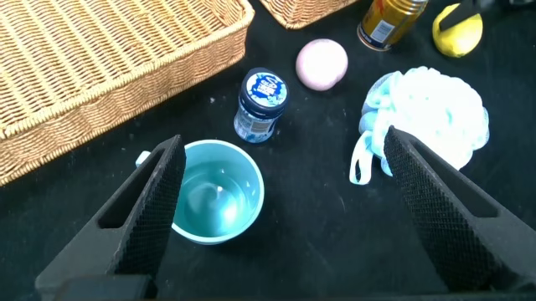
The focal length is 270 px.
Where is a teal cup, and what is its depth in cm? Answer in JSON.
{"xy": [222, 187], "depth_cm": 28.9}
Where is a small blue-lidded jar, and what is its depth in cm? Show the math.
Pixel: (263, 96)
Opposite edges: (238, 96), (279, 116)
Size in pixels = sqrt((279 - 238)^2 + (116 - 96)^2) = 46 px
Real size ≈ 4.5 cm
Depth = focal length * real size / size in pixels = 270 * 4.5 / 46 = 26.4 cm
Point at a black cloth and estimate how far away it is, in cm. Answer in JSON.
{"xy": [330, 243], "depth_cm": 29.5}
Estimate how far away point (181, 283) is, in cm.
25.4
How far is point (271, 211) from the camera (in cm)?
29.8
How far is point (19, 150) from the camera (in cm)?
23.9
